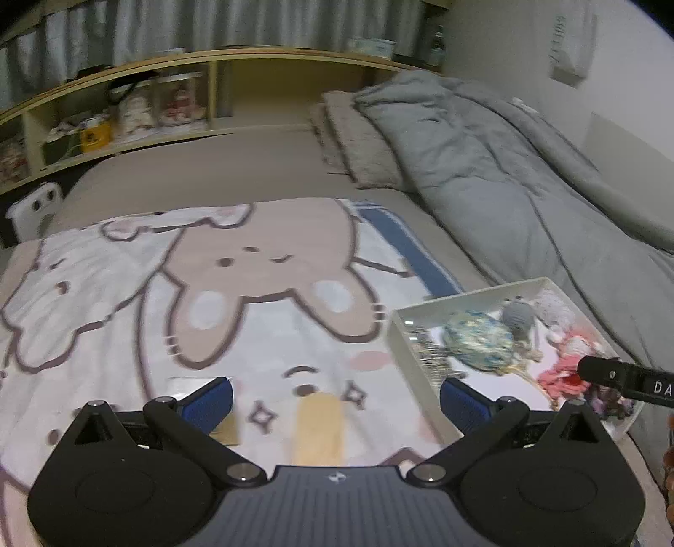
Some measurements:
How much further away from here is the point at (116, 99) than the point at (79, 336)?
364 mm

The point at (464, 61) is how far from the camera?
993 mm

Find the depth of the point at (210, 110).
826 mm

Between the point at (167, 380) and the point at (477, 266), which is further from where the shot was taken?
The point at (477, 266)

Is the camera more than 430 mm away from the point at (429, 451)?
No

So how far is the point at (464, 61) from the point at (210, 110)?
1097 mm

